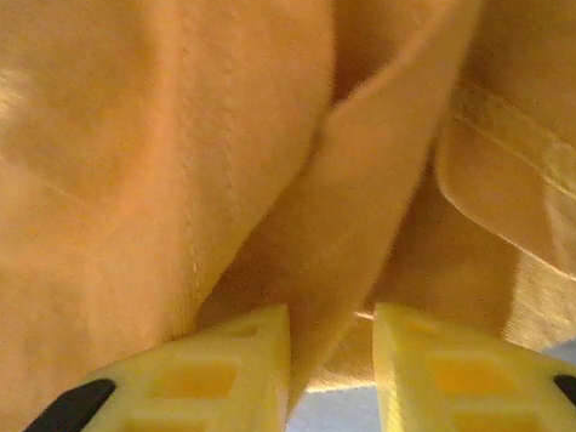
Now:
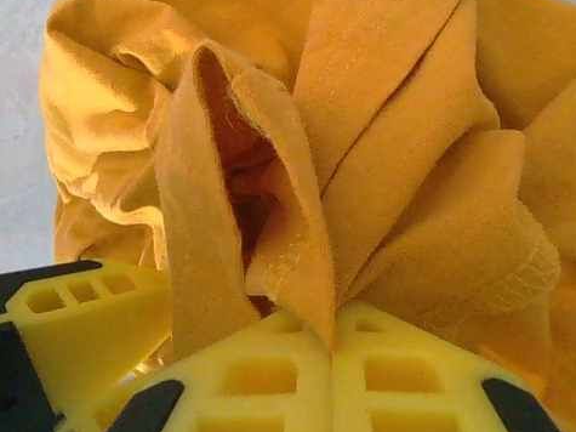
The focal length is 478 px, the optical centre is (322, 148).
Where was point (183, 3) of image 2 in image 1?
out of view
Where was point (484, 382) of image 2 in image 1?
on the gripper
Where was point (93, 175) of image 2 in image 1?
out of view
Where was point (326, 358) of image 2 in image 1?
moved
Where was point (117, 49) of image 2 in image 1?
out of view
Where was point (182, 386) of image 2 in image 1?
on the gripper
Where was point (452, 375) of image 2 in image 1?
on the gripper
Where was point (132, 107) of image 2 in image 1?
out of view
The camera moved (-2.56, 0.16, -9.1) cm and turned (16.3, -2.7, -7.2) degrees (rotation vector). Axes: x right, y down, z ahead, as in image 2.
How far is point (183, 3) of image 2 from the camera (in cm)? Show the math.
In image 1: out of view, so can't triangulate
Estimated depth ~ 17.8 cm
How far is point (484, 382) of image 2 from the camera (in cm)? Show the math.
In image 1: it moves with the camera, so can't triangulate
Estimated depth ~ 6.3 cm
